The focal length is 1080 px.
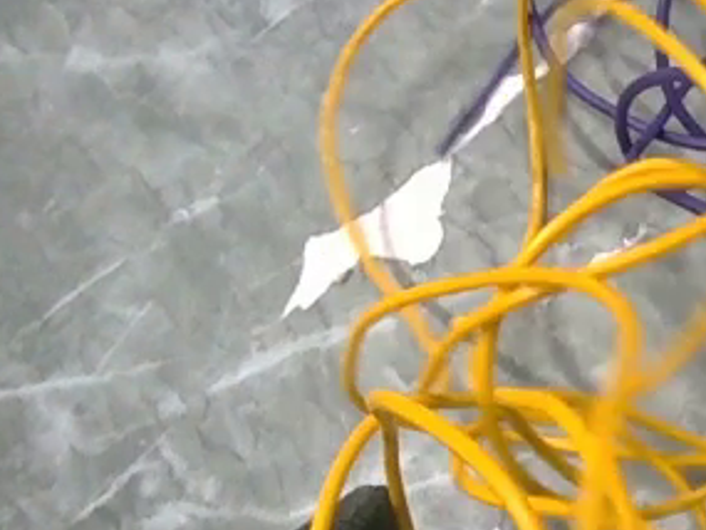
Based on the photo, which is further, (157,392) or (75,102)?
(75,102)

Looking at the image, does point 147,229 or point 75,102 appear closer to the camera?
point 147,229

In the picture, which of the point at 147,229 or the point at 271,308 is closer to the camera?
the point at 271,308

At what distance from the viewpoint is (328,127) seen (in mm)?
204

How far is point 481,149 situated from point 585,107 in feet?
0.07

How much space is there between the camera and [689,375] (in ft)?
0.51

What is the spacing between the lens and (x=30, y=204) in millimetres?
248

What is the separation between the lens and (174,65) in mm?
236

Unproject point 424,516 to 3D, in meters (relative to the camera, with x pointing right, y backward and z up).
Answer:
(0.012, -0.173, -0.041)

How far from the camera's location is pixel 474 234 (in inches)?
7.24

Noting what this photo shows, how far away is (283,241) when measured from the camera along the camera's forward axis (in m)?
0.21

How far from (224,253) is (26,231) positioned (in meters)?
0.05

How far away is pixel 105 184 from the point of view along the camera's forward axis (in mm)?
237

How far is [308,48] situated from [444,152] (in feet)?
0.13

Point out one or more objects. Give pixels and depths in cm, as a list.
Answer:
- white scrap (380, 231): 19.5 cm

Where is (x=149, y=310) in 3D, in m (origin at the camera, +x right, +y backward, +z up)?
(-0.037, -0.220, -0.009)

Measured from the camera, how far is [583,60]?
18.2cm

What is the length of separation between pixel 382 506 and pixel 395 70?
0.09 meters
